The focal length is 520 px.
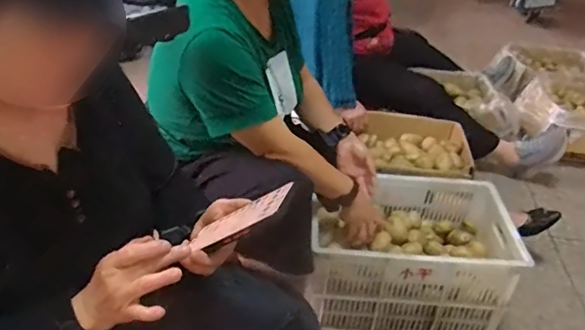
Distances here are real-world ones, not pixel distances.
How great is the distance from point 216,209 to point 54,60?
261 mm

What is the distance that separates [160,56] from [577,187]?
1.789 meters

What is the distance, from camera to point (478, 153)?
6.307ft

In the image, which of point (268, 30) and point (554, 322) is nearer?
point (268, 30)

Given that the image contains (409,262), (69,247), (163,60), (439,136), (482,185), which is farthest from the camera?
(439,136)

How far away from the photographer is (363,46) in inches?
69.56

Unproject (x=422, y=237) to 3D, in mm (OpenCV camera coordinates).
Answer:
(328, 184, 1318)

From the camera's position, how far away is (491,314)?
122.1cm

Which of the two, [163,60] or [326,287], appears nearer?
[163,60]

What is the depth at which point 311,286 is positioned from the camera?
1.165m

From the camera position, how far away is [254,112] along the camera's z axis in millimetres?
1050

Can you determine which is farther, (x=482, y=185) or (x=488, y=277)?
(x=482, y=185)

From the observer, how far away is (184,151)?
3.933ft

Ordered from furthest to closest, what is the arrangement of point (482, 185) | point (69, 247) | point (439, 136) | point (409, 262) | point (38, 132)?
1. point (439, 136)
2. point (482, 185)
3. point (409, 262)
4. point (69, 247)
5. point (38, 132)

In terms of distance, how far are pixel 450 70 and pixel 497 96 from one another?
0.338 m

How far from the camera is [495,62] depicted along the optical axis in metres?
2.605

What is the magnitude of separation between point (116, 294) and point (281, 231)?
0.578 m

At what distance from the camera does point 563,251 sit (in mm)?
1679

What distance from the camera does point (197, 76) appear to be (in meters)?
1.018

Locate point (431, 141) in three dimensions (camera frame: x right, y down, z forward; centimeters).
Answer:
(47.7, -7.9, 180.6)

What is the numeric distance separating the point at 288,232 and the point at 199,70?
38.1 cm

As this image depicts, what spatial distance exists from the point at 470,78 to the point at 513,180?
55.3cm

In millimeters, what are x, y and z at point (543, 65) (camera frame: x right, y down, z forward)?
(1226, -486, 2593)
